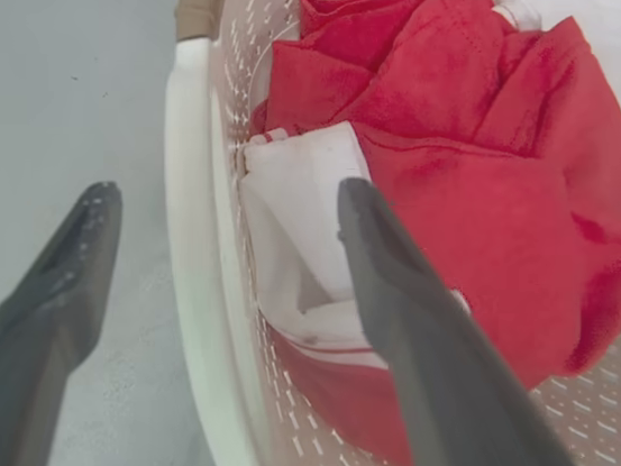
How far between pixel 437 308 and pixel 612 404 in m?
0.260

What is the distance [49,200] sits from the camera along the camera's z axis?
29.7 centimetres

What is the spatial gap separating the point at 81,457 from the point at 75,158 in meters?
0.169

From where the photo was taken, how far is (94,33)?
0.291 meters

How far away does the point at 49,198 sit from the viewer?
0.973 ft

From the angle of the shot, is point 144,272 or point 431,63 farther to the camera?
point 144,272

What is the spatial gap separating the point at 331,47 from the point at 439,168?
0.268 ft

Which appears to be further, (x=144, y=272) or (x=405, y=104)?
(x=144, y=272)

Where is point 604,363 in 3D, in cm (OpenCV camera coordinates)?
(15.0, 6.6, 31.0)

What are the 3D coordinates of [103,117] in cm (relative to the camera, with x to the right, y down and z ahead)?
(-11.7, -6.5, 29.5)

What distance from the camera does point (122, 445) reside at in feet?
1.038

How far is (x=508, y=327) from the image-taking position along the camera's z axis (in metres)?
0.246

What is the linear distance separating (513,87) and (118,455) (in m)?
0.284

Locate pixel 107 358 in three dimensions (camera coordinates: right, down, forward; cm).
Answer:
(-11.3, 7.0, 30.6)

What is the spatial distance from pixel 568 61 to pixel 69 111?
0.841ft

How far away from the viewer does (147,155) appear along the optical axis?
0.299 meters

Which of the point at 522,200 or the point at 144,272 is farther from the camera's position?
the point at 144,272

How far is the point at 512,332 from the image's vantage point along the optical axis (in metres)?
0.246

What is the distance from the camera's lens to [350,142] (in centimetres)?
23.5

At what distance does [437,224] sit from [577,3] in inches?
6.08

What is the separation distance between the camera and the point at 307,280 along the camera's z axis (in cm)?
24.6
